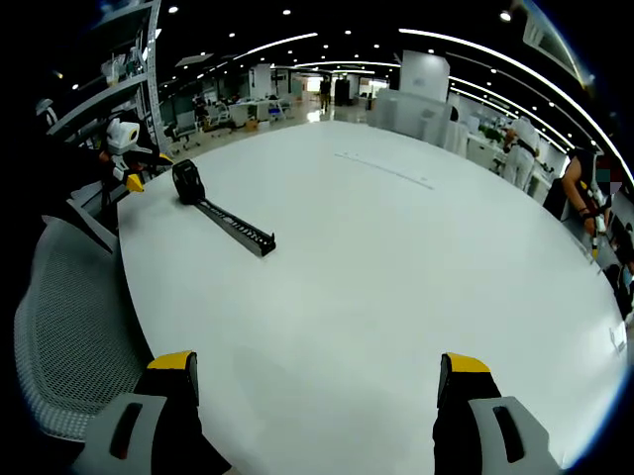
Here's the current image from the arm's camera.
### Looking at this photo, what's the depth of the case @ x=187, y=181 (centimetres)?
About 34.4 cm.

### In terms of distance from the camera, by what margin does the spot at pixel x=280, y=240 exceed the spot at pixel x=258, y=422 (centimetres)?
About 15.3 cm.

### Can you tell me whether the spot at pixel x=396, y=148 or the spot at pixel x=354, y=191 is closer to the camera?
The spot at pixel x=354, y=191.

